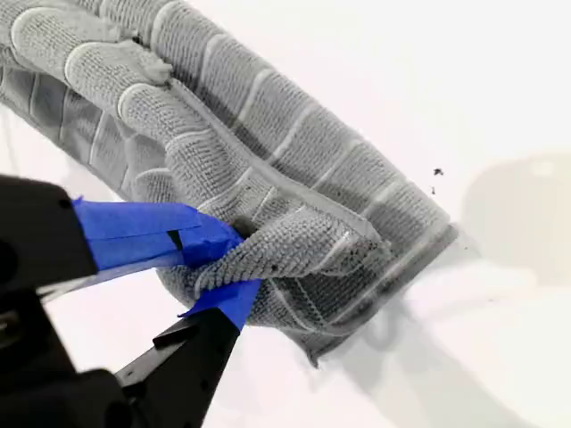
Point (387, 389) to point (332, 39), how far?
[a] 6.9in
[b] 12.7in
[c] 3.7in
[a]
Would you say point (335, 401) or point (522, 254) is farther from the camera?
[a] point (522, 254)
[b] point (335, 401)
[b]
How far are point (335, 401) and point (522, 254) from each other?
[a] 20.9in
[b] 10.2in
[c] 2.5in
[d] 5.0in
[d]
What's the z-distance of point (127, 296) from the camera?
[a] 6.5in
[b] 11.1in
[b]
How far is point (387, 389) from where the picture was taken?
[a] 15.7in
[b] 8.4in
[b]
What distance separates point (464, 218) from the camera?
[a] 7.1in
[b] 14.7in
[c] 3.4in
[a]
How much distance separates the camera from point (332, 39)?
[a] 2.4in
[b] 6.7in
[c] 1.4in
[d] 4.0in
[b]
